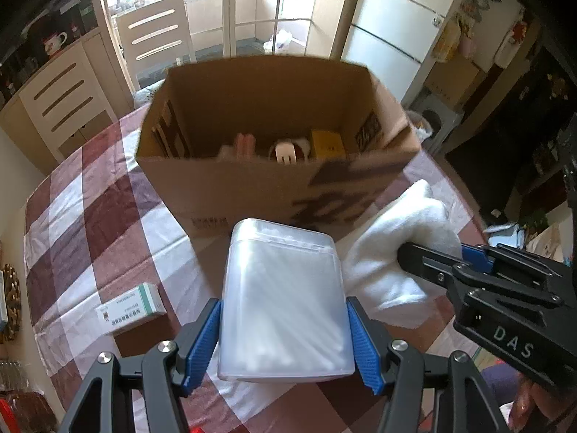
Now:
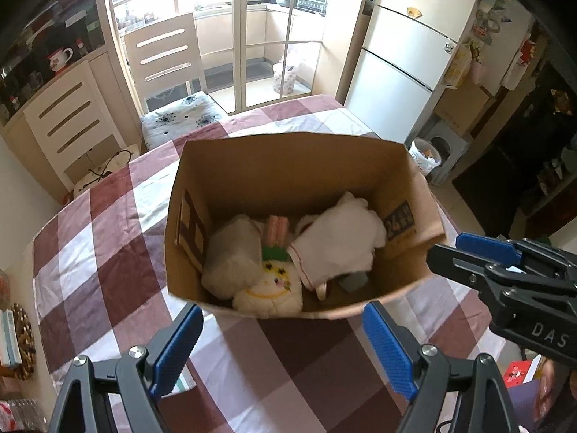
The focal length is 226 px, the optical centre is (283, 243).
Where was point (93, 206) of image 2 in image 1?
[84, 158]
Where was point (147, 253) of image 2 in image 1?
[130, 188]
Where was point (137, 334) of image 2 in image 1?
[114, 264]
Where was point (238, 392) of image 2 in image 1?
hidden
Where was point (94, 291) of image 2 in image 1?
[78, 230]
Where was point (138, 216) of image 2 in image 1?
[125, 159]
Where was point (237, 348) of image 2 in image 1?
[209, 270]
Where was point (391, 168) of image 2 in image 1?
[358, 89]
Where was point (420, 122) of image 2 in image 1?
[410, 94]
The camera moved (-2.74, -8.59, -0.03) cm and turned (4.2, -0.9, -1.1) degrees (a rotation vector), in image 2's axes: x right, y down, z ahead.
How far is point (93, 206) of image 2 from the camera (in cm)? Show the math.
In image 1: (84, 158)
Lens distortion: too large to triangulate
Estimated depth ≈ 32.4 cm
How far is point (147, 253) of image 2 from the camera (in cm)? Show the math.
In image 1: (130, 188)
Lens distortion: too large to triangulate
Estimated depth ≈ 30.3 cm
